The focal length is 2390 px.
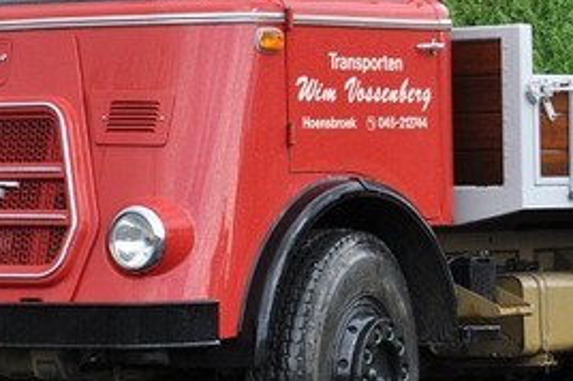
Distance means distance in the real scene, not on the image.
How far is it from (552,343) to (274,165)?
2.04 metres

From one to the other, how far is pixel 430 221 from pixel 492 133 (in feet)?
1.62

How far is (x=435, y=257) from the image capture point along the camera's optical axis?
1016 centimetres

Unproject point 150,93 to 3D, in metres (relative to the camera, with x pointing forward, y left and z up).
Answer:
(9.36, 0.53, 0.38)

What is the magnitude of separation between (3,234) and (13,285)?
0.23 m

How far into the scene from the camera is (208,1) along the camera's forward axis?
9.48 meters

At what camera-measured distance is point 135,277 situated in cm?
915

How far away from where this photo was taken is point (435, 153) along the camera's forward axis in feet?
34.2

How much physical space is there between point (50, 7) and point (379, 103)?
145 centimetres

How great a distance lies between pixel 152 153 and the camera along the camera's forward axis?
30.5ft

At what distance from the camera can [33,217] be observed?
940 cm

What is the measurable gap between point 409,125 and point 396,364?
105 centimetres

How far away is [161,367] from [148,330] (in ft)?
2.37

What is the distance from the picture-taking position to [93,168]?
9.38 m

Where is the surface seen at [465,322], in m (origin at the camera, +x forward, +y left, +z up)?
(10.66, -0.80, -0.59)

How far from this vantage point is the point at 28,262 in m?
9.42

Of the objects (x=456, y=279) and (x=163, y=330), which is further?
(x=456, y=279)

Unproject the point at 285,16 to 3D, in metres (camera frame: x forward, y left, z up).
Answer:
(9.59, 0.00, 0.70)

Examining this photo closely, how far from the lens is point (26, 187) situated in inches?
373
